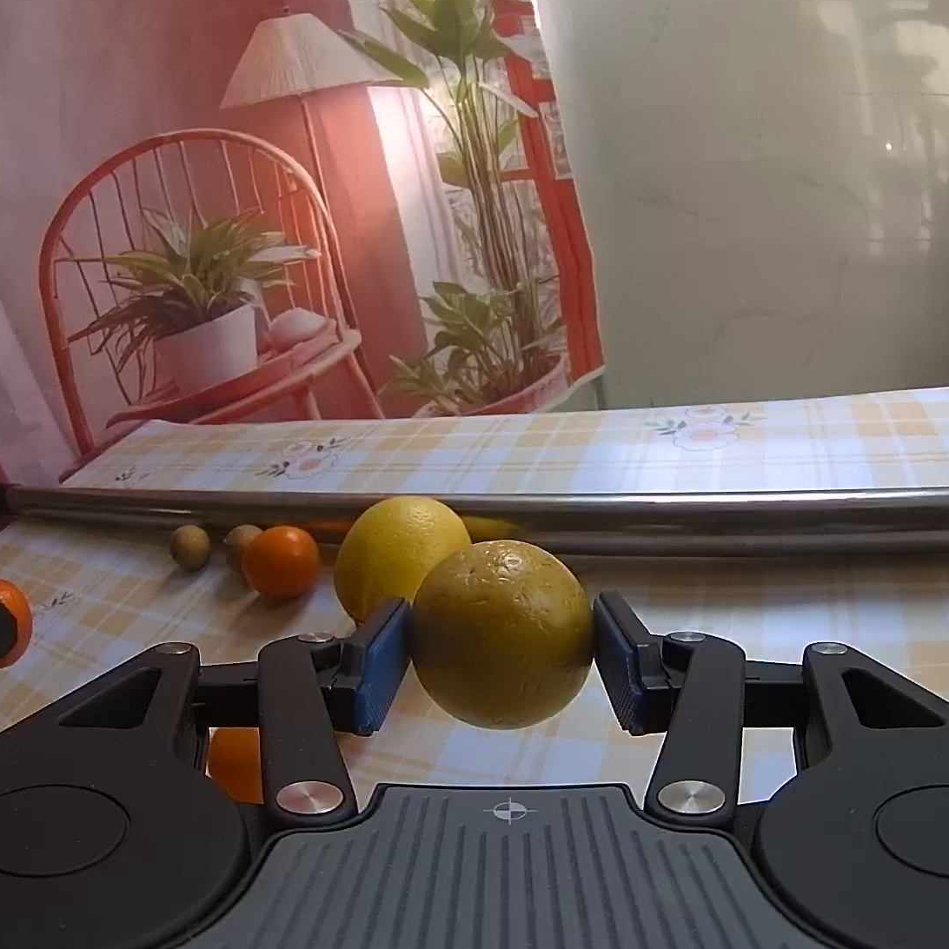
1. Copying the photo's arrangement of the steel tube and the dull yellow-green citrus fruit at (500, 618) onto a shelf, which side would the dull yellow-green citrus fruit at (500, 618) occupy, left or right?
left
2. If the dull yellow-green citrus fruit at (500, 618) and the steel tube swapped places, which way would the dull yellow-green citrus fruit at (500, 618) have to move across the image, right or left?
right
3. If a ripple spread out evenly in all directions from the camera, which object would it pass first, the dull yellow-green citrus fruit at (500, 618) or the steel tube?
the dull yellow-green citrus fruit
